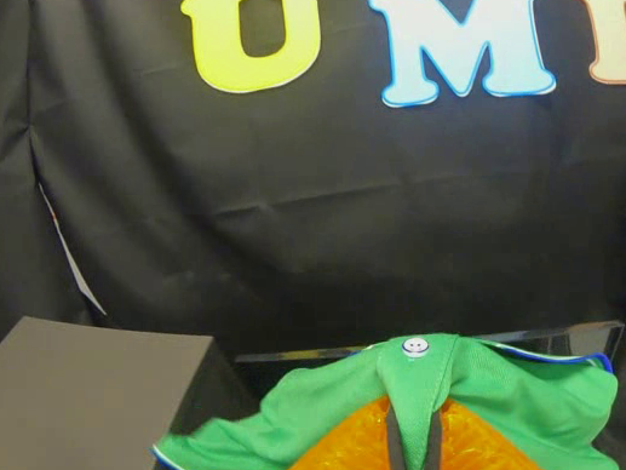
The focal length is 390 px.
### what is distance of point (222, 231) to the camera
A) 539 millimetres
B) 187 millimetres
C) 916 millimetres
D) 318 millimetres
C) 916 millimetres

### Say the depth of point (254, 236).
A) 3143 millimetres
B) 2079 millimetres
C) 1375 millimetres
D) 910 millimetres
D) 910 millimetres

### Tell me: point (367, 297) or point (476, 459), which is nearer the camera?
A) point (476, 459)
B) point (367, 297)
A) point (476, 459)

### Guess how far point (378, 179) is from the lens.
A) 1664 millimetres
B) 806 millimetres
B) 806 millimetres

### distance from camera to point (401, 256)?
A) 863 millimetres
B) 2742 millimetres
C) 1865 millimetres
D) 1268 millimetres
A) 863 millimetres

